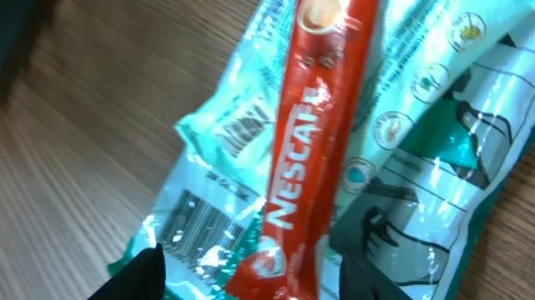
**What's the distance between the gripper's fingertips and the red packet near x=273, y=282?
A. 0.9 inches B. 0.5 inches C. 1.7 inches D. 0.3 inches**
C.

